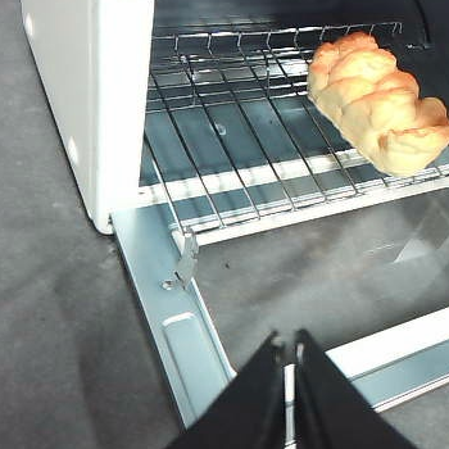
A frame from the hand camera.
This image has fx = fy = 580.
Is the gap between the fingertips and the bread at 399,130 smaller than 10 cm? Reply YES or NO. NO.
